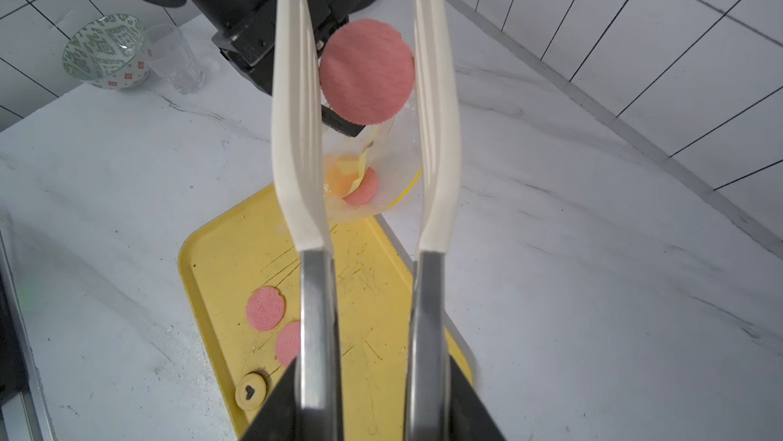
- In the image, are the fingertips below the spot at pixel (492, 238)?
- Yes.
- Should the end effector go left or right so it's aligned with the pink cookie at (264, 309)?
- Pretty sure it's left.
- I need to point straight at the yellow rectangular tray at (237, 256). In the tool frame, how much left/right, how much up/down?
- Move 164 mm left and 134 mm down.
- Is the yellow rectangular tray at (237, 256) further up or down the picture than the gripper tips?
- The yellow rectangular tray at (237, 256) is further up in the picture.
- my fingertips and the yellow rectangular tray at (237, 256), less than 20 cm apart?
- no
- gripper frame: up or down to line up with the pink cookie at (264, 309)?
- It's down in the gripper's frame.
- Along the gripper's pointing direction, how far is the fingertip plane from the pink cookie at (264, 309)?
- Something like 186 mm.
